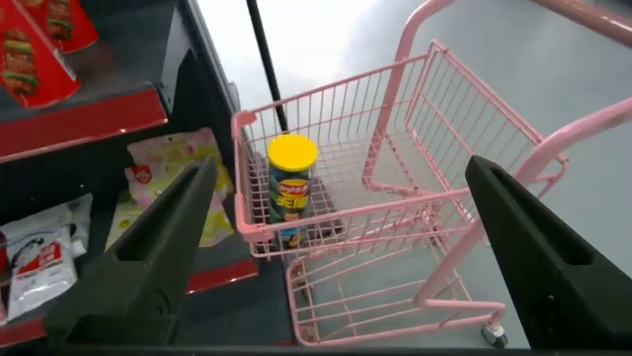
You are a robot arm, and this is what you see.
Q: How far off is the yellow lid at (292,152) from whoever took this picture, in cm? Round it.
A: About 44 centimeters.
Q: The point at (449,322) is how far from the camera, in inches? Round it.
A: About 38 inches.
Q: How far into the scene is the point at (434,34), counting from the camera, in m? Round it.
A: About 2.35 meters.
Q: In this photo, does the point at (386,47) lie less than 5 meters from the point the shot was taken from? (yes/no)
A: Yes.
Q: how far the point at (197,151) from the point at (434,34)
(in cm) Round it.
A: About 224 centimeters.
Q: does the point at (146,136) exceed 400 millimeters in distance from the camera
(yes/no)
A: Yes.
